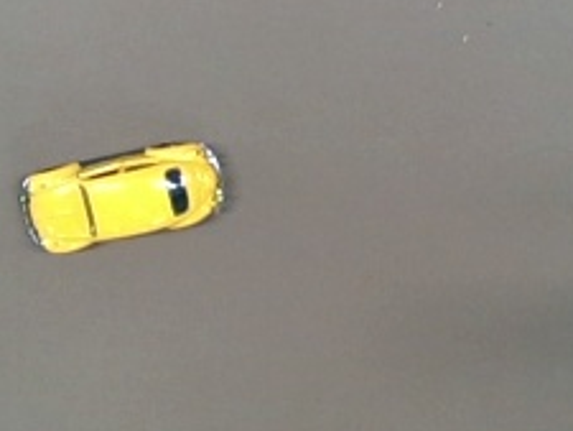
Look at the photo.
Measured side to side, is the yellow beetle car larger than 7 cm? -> nope
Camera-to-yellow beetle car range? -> 52.9 cm
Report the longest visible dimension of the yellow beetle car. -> 10.9 cm
